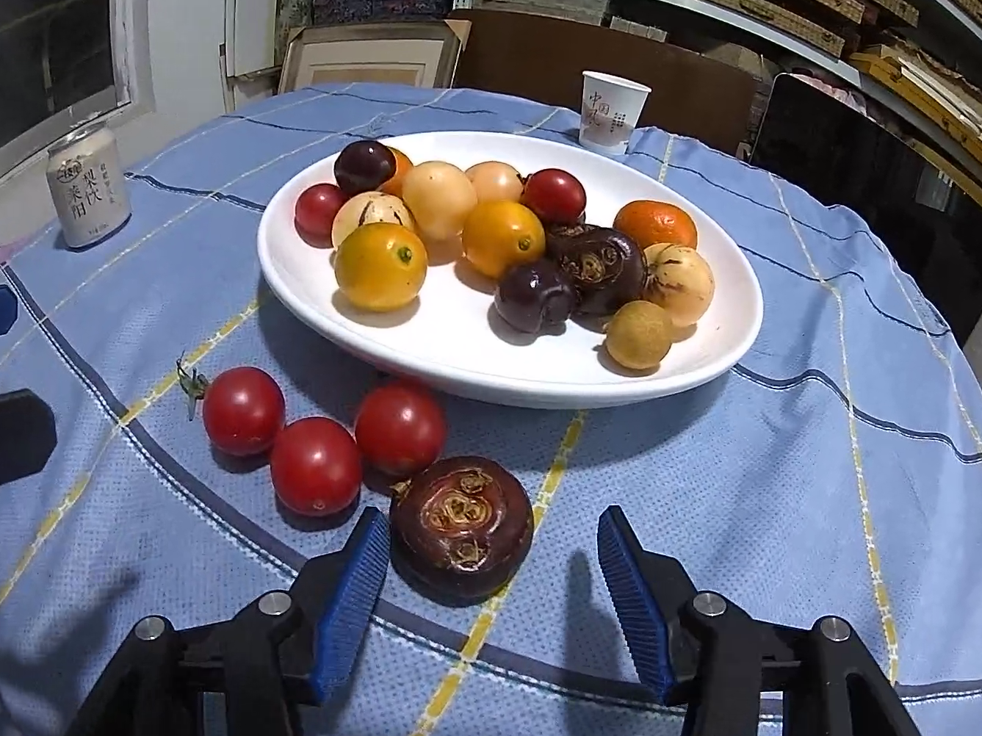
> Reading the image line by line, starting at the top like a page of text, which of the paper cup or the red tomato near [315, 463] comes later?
the red tomato
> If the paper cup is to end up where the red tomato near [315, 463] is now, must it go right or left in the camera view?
left
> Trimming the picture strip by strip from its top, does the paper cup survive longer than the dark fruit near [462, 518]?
no
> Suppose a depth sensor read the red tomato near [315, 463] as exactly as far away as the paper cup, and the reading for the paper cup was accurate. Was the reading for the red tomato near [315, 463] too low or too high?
too high
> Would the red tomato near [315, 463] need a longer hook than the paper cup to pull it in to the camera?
no
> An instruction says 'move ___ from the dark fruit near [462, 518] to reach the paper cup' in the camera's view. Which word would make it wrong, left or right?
left
